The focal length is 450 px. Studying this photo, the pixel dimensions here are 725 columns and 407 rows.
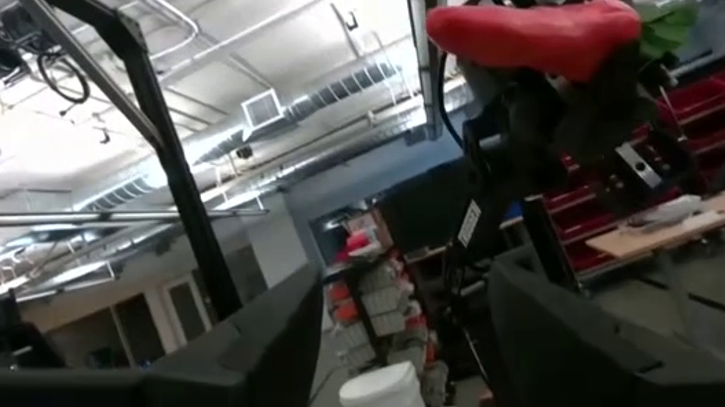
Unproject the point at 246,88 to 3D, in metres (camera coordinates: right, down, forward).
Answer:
(-1.089, -1.081, 4.180)

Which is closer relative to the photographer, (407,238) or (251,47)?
(251,47)

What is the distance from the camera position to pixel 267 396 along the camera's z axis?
0.06 m

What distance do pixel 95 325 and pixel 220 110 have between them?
2.97 metres

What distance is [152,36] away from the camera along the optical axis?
2.97 metres

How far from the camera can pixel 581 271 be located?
4038mm

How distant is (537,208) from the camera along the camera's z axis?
13.355 feet

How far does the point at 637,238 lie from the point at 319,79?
299.3 cm

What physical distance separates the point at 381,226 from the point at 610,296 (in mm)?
2078

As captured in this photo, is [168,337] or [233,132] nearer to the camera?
[233,132]

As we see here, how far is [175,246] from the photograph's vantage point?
526.8 cm

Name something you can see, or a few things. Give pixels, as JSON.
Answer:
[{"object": "carrot", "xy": [539, 28]}]

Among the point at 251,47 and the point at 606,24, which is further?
the point at 251,47

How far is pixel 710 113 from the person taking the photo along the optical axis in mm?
3993

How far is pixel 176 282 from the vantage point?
5.19 metres

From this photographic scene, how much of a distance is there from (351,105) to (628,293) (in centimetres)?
315.3

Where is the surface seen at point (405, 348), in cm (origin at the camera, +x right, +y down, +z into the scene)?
(27.1, 92.4, 282.6)

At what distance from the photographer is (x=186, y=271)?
5208 millimetres
